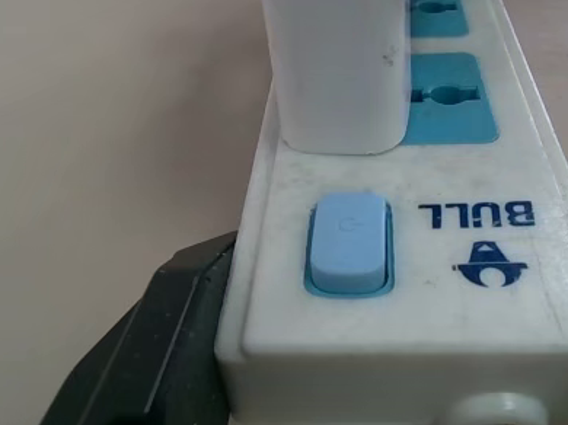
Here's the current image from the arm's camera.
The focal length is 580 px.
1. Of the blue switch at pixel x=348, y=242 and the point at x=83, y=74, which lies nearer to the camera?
blue switch at pixel x=348, y=242
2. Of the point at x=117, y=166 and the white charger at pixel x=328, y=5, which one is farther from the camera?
point at x=117, y=166
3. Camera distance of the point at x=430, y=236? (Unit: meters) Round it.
0.09
